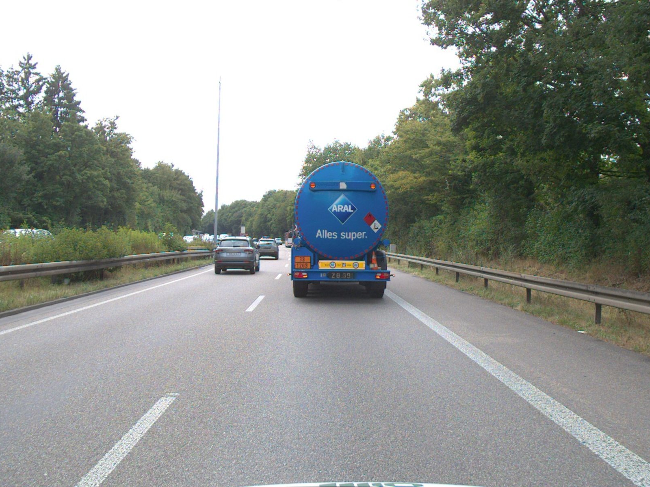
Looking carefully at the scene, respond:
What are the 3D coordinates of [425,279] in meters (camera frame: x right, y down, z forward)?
(3.95, 1.37, 25.76)

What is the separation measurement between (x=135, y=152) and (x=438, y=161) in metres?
49.1

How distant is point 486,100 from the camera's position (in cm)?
2199

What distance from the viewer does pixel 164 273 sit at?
27.1m

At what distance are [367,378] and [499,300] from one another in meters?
10.7

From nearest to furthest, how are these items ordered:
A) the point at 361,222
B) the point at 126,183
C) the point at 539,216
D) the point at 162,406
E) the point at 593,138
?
the point at 162,406, the point at 361,222, the point at 593,138, the point at 539,216, the point at 126,183

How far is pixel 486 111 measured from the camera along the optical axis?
2212cm

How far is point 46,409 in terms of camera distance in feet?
19.4

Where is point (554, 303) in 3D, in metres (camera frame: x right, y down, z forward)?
(5.53, 1.38, 15.72)

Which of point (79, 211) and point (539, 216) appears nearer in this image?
point (539, 216)

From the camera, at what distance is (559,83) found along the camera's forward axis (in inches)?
769

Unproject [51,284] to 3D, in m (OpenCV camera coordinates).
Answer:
(-7.26, 1.04, 17.57)

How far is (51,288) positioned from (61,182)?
5052cm

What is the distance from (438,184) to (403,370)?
3440 centimetres

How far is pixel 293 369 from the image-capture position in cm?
781

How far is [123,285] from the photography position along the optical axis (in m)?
20.7

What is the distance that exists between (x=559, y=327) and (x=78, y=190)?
59.6 metres

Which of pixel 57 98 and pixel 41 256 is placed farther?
pixel 57 98

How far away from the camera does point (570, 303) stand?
50.1 feet

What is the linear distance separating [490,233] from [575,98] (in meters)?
13.3

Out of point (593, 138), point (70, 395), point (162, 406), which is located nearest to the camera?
point (162, 406)

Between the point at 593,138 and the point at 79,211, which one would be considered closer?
the point at 593,138

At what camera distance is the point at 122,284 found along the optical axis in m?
21.1
